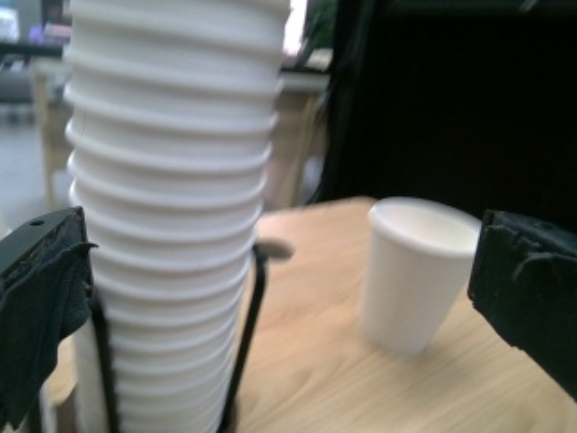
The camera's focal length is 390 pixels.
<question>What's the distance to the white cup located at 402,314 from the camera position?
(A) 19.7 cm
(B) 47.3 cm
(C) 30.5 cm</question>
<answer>C</answer>
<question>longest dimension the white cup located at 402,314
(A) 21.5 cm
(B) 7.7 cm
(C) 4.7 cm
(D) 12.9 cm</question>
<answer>D</answer>
